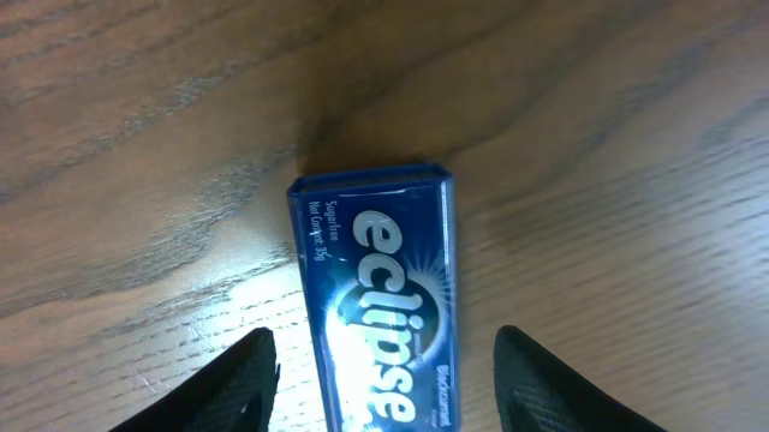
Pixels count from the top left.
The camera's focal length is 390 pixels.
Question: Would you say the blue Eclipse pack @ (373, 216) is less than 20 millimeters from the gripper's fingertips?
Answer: Nope

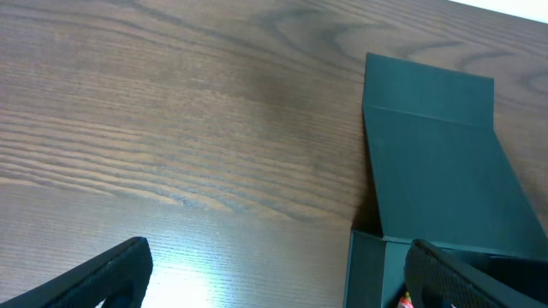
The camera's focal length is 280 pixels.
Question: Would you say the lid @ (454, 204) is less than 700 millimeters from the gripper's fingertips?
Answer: Yep

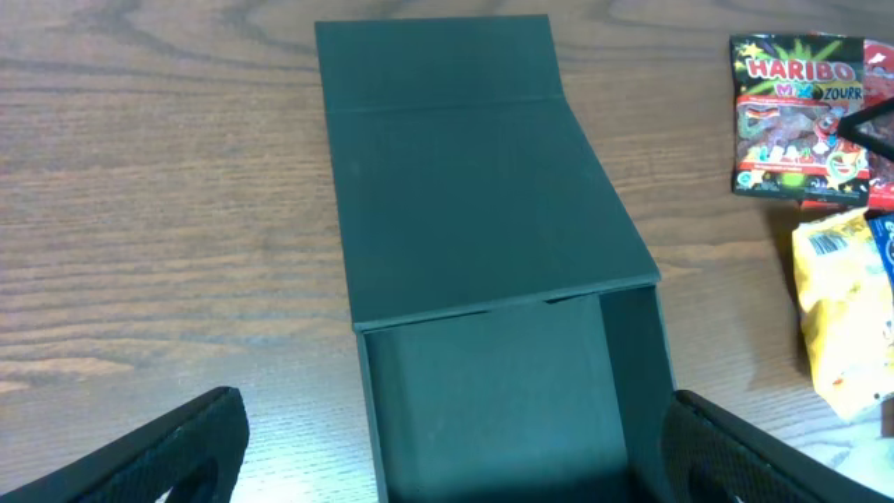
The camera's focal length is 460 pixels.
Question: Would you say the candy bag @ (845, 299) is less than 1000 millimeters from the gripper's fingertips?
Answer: Yep

